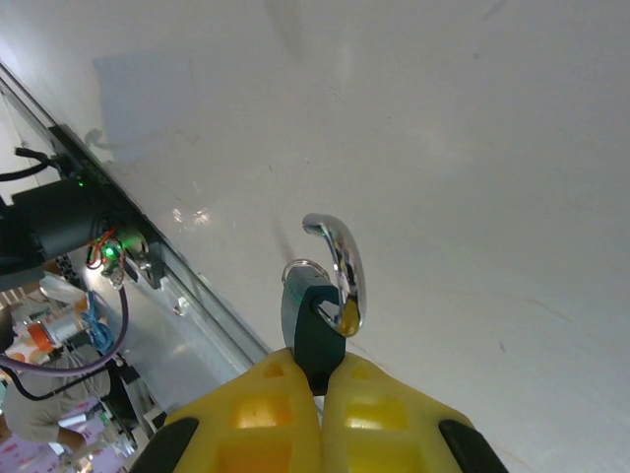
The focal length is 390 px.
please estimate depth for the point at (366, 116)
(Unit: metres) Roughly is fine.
I'd say 0.11 metres.
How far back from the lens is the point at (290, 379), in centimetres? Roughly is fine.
Maybe 8 centimetres.
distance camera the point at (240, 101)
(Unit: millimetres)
About 154 millimetres.
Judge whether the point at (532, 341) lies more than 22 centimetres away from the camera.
Nope.
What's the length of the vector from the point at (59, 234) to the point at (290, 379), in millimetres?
Best guess: 321 millimetres.
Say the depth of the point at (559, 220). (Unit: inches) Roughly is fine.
3 inches.
